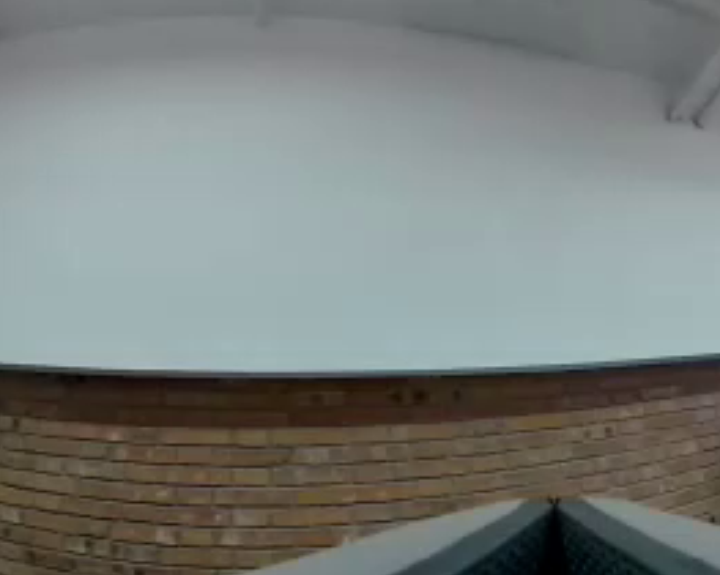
As far as I can tell, the surface at column 357, row 198 is 4.6 ft from the camera.
As far as I can tell, the surface at column 628, row 86 is 5.6 ft from the camera.
As far as I can tell, the surface at column 661, row 245 is 4.2 ft from the camera.
As far as I can tell, the surface at column 554, row 113 is 5.2 ft from the camera.
As far as I can tell, the surface at column 436, row 135 is 5.0 ft from the camera.
As far as I can tell, the surface at column 715, row 239 is 4.2 ft from the camera.
